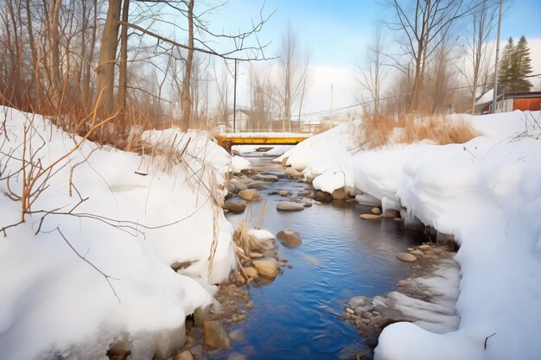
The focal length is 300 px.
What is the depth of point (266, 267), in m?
3.408
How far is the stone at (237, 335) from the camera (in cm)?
234.0
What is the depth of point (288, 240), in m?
4.547
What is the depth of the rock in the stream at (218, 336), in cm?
222.9
